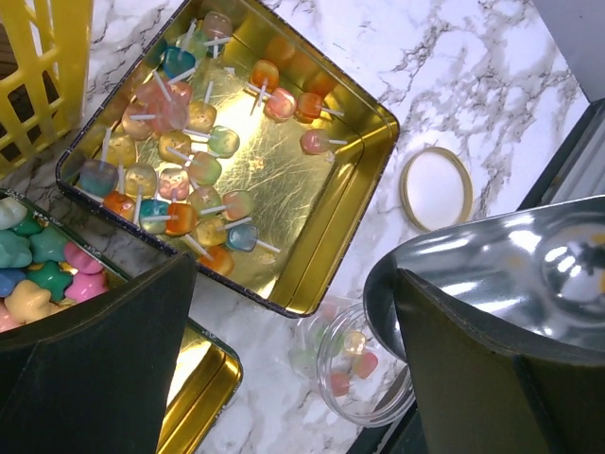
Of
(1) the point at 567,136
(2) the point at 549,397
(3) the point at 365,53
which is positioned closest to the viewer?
(2) the point at 549,397

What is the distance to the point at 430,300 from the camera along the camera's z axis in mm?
107

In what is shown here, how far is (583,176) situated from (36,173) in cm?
58.2

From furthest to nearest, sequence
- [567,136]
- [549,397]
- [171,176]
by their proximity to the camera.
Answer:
[567,136]
[171,176]
[549,397]

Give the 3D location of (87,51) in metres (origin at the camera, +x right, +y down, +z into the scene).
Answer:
(-0.092, -0.076, 0.155)

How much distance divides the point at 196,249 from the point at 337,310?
12.8 cm

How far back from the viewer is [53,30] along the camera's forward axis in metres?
0.128

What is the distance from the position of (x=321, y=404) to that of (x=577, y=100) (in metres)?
0.498

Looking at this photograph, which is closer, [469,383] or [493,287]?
[469,383]

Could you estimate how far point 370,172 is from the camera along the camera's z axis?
0.946 ft

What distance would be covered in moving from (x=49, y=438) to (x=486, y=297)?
142mm

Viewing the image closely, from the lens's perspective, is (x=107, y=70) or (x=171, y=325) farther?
(x=107, y=70)

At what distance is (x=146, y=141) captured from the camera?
0.808 feet

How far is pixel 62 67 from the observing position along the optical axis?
0.502 ft

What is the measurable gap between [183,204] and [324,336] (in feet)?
0.477

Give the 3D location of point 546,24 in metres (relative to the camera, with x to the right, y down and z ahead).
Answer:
(0.317, -0.272, 0.480)

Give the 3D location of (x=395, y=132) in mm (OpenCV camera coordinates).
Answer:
(70, -76, 284)

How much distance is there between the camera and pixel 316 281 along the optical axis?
265 mm

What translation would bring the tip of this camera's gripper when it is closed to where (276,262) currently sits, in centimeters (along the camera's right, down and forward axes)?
(-1.6, 0.5, 13.7)

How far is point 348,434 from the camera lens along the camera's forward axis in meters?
0.307

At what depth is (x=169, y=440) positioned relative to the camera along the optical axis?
0.236 meters

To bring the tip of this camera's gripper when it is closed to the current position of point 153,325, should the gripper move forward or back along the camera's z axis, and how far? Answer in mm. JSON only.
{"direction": "back", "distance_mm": 38}

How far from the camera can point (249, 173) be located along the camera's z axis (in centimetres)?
28.1

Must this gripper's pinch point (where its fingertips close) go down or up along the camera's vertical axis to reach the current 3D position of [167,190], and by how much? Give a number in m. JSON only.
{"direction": "up", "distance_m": 0.046}

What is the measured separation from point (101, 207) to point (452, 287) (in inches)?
7.02

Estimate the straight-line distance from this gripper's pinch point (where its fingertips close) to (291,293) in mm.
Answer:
134

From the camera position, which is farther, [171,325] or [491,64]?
[491,64]
